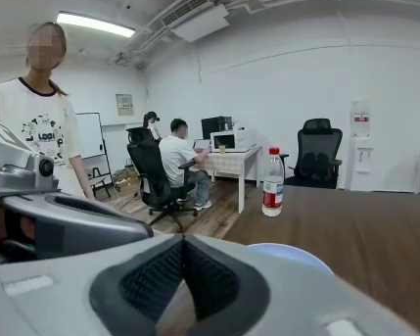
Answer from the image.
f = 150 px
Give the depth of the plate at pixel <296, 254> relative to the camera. 29.7 cm
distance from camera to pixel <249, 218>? 49.7 cm
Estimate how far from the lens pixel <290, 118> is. 230.9 cm
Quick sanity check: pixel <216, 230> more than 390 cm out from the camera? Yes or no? No
